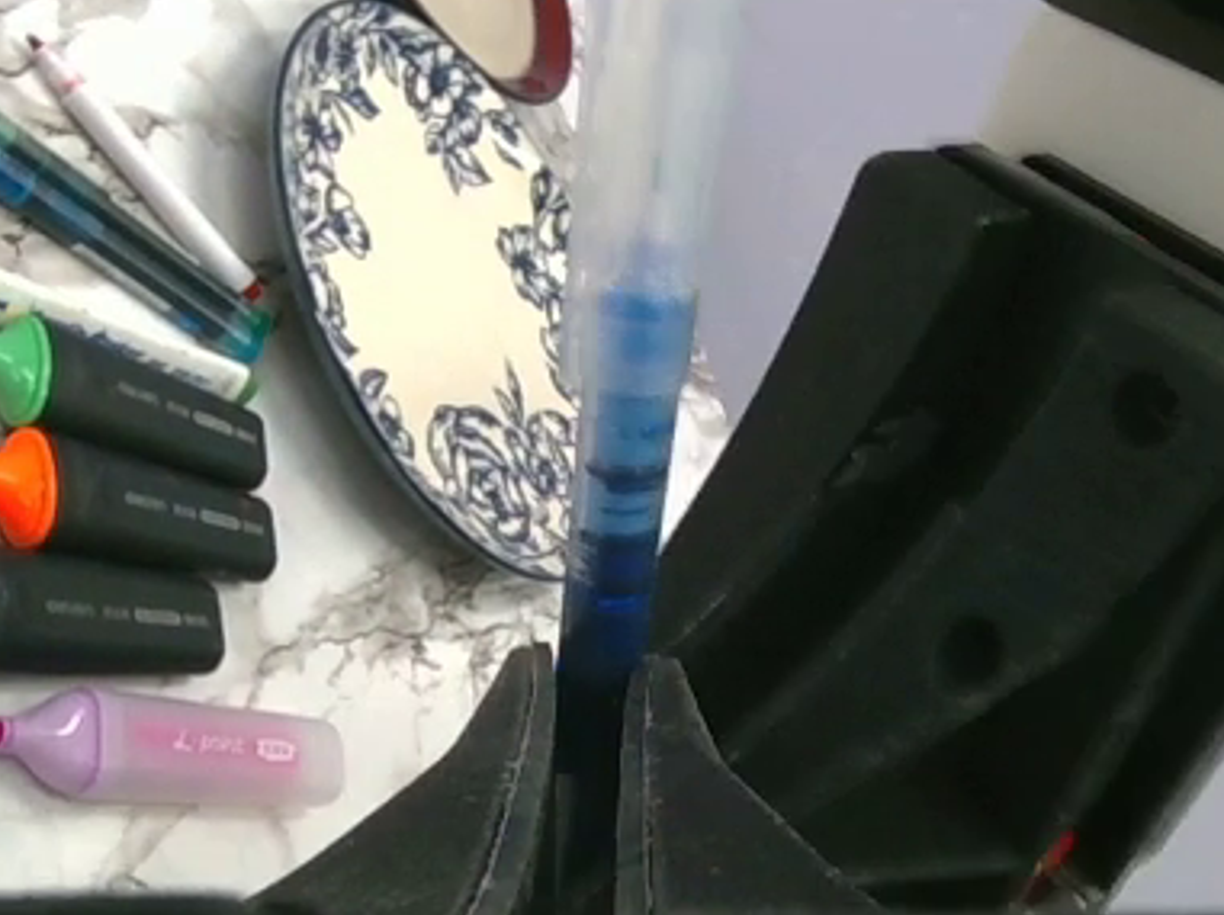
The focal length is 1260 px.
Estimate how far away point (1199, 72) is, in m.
0.139
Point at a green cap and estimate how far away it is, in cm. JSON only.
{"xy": [11, 364], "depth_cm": 26.9}
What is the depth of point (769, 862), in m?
0.086
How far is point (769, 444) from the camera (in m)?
0.160
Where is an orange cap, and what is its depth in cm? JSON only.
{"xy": [11, 483], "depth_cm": 26.1}
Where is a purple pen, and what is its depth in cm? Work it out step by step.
Pixel: (94, 743)
Endpoints: (151, 801), (157, 698)
Apparent size = √((157 - 151)² + (801 - 698)²) = 103 px
Physical size ≈ 2.2 cm
Depth = focal length · physical size / apparent size = 1260 · 2.2 / 103 = 26.9 cm
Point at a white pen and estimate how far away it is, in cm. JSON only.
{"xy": [94, 117], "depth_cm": 32.5}
